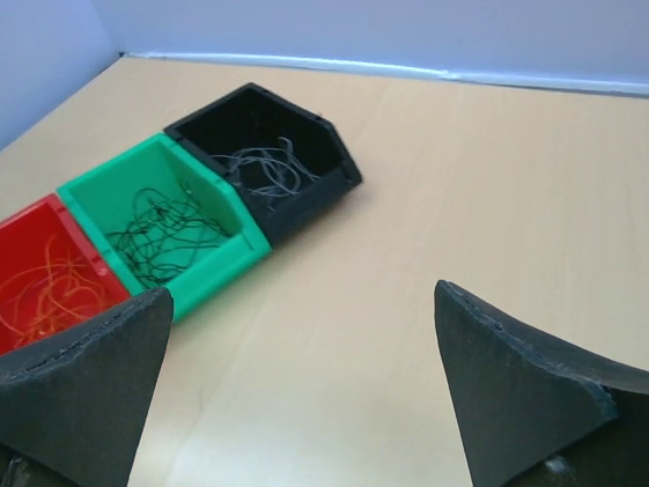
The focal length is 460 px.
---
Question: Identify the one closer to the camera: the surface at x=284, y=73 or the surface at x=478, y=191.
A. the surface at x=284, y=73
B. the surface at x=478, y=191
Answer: B

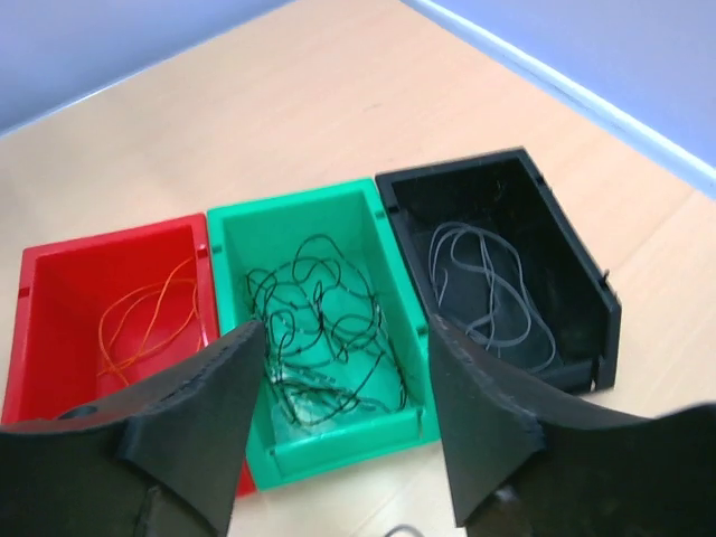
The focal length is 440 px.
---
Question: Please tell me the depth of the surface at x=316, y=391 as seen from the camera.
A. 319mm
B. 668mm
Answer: A

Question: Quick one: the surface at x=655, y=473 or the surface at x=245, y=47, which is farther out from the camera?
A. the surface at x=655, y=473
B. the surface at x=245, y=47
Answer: B

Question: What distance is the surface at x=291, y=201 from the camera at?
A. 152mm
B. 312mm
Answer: B

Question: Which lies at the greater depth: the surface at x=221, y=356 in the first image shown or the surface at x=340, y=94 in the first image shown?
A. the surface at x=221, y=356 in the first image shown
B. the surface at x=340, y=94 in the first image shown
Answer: B

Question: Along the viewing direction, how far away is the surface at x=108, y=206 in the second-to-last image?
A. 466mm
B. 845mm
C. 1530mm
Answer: A

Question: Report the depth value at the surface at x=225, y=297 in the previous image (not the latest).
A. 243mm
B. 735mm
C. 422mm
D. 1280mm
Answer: C

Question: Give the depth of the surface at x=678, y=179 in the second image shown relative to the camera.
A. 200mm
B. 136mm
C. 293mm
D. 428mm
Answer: D

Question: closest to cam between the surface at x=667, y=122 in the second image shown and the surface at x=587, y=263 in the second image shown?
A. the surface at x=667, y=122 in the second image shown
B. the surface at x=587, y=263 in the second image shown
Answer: B

